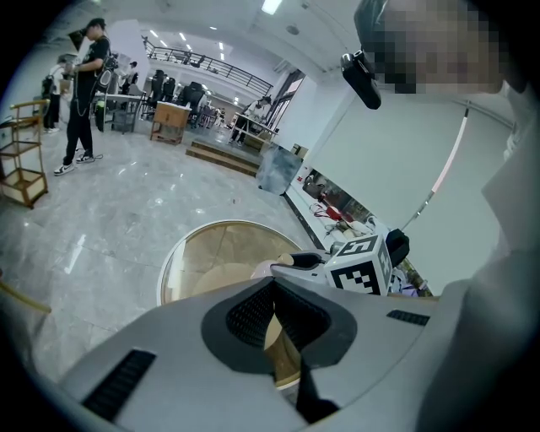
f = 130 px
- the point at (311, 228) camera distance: 66.7in
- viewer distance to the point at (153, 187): 38.5in
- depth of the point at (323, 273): 7.0in
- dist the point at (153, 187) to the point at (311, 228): 75.0in
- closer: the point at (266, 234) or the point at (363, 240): The point at (363, 240)
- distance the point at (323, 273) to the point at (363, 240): 3.1in
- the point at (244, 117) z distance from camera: 94.1in
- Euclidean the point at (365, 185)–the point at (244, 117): 106.9in
